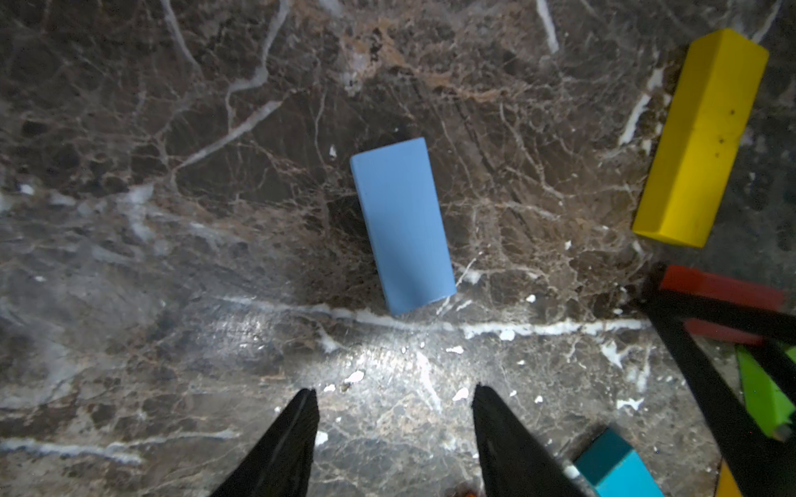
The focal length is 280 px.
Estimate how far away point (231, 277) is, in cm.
11.2
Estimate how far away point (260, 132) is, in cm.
10.7
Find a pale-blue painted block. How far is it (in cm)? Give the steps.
Position in the image: (402, 224)
Edges: (385, 146), (426, 304)
Size in pixels = √((426 − 385)² + (304 − 146)²) = 163 px
Real size ≈ 6.0 cm
Distance = focal length × real size / size in pixels = 280 × 6.0 / 163 = 10.3 cm
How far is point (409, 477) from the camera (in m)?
0.139
